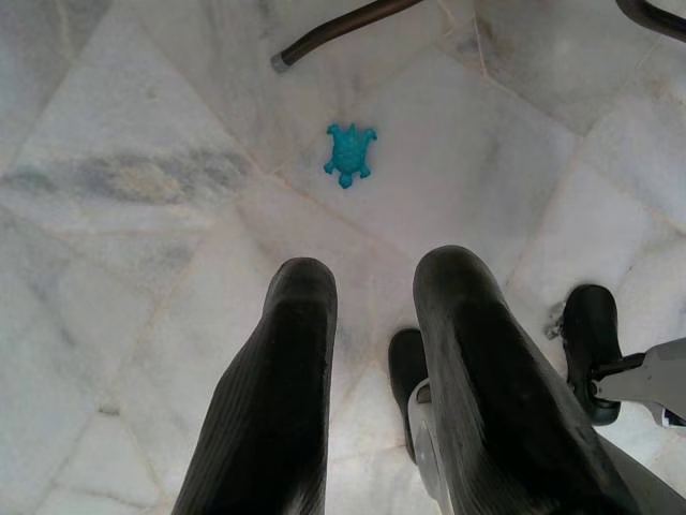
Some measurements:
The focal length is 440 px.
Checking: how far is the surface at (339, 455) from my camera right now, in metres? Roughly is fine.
0.63 metres
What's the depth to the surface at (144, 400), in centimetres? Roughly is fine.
65 centimetres
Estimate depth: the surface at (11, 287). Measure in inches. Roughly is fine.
26 inches
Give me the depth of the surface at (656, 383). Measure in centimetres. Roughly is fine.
44 centimetres
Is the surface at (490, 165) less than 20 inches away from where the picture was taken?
no
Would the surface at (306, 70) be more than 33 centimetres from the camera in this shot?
yes
